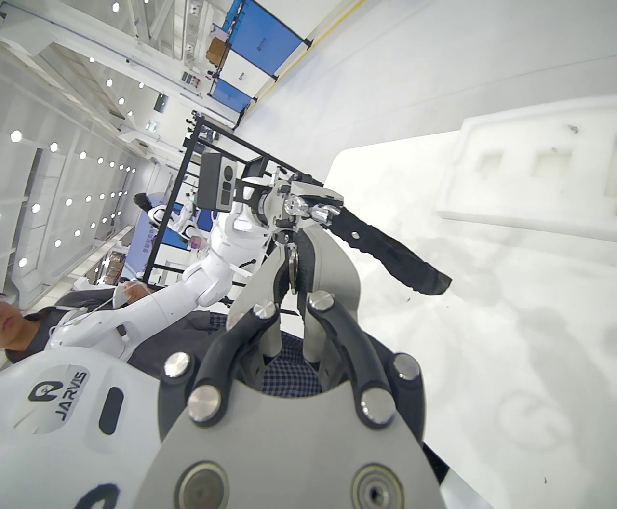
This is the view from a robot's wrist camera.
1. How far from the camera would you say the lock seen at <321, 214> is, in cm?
22.6
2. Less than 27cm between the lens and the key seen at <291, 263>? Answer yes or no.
yes
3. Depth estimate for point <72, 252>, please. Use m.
5.210
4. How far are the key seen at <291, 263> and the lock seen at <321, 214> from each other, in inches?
4.7
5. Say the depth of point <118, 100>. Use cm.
508.1
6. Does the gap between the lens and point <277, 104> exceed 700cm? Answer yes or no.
no
